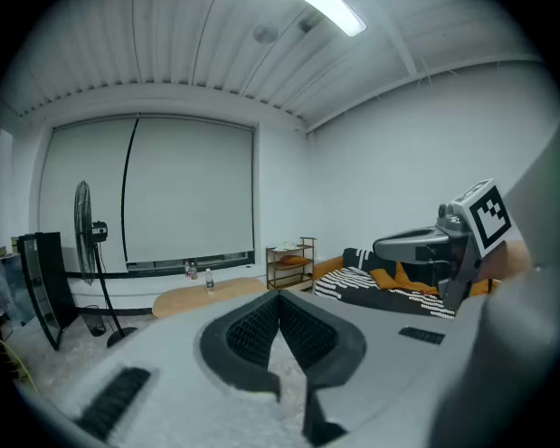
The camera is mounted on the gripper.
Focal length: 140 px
1. Does the camera see the point at column 180, row 202 from a shorter distance than the point at column 235, row 130?
yes
2. Is the point at column 189, row 181 more distant from the camera than 9 ft?
no
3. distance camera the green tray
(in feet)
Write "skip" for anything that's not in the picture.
skip
